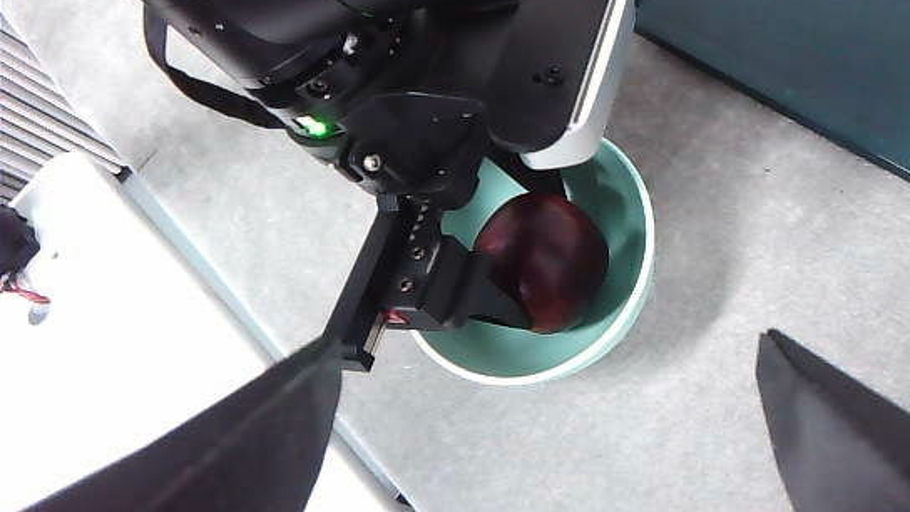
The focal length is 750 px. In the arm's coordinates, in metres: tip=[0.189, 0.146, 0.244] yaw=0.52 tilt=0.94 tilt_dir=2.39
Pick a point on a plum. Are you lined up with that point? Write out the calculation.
Plum: at (544, 261)
Where the gripper would land if lowered vertically: (749, 502)
Gap right in the picture ≈ -0.057 m
Gap up in the picture ≈ 0.080 m
Picture right, in the arm's axes = (cos(yaw), sin(yaw)) = (cos(0.52), sin(0.52)) = (0.868, 0.497)
Picture up, in the arm's axes = (-sin(yaw), cos(yaw)) = (-0.497, 0.868)
Move = gap right × picture right + gap up × picture up = -0.057 × (0.868, 0.497) + 0.080 × (-0.497, 0.868) = (-0.089, 0.041) m
New position = tip + move = (0.189, 0.146) + (-0.089, 0.041) = (0.100, 0.187) m
Distance to move = √((-0.089)² + 0.041²) = 0.098 m
Lined up (within 0.02 m)? 0.098 ≥ 0.02, so no
